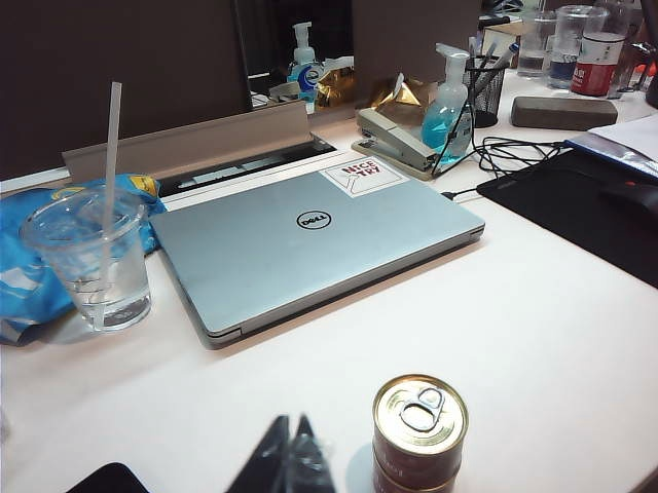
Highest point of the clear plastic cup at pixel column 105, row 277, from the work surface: 11 cm.
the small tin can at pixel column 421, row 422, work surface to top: 7 cm.
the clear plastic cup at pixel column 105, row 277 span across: 8 cm.
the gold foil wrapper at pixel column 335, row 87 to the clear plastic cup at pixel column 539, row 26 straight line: 47 cm.
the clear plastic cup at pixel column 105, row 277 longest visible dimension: 12 cm.
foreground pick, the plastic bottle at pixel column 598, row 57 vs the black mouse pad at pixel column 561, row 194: The black mouse pad.
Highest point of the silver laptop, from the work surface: 2 cm.
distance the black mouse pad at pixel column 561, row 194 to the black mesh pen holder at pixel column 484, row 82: 26 cm.
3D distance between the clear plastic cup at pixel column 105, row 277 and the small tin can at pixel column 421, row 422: 28 cm.
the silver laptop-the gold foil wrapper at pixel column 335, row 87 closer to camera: The silver laptop.
